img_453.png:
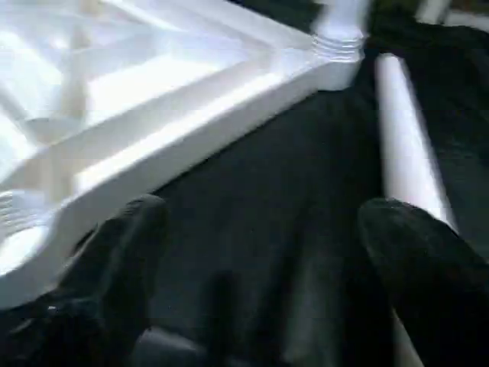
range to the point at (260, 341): 14.8 cm
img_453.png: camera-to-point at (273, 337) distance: 15.0 cm
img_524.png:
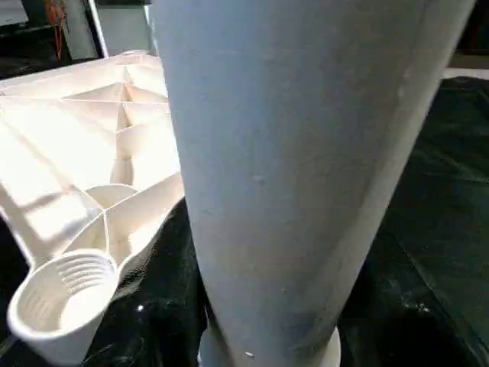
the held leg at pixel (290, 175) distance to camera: 4.8 cm
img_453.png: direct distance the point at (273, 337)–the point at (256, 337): 0.9 cm
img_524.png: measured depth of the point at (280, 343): 7.5 cm
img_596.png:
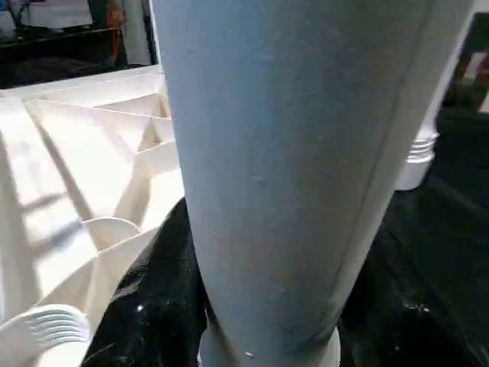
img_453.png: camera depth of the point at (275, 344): 14.8 cm
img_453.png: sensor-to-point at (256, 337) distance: 15.0 cm
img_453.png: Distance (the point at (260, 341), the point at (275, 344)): 0.8 cm
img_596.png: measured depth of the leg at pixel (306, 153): 4.5 cm
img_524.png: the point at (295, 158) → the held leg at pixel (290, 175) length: 0.3 cm
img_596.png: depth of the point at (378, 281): 6.7 cm
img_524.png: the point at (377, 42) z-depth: 3.7 cm
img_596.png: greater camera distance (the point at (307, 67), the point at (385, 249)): The point at (385, 249)
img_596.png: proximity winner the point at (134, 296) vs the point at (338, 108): The point at (338, 108)
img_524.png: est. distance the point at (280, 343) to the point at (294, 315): 1.2 cm
